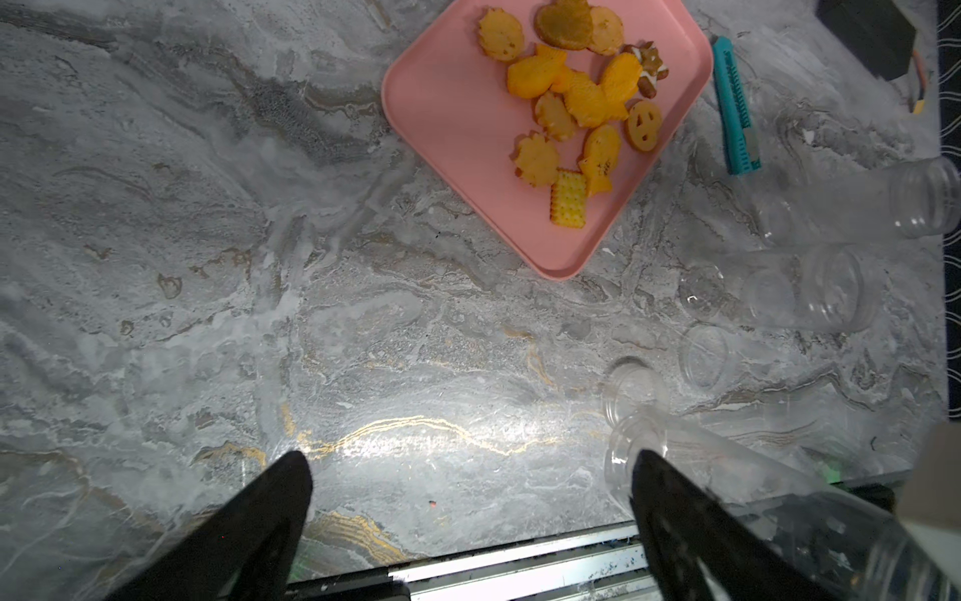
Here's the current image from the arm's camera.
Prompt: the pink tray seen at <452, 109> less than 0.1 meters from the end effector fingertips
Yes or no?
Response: No.

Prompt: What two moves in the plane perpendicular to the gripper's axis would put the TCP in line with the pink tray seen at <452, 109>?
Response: Left by 0.017 meters, then up by 0.083 meters.

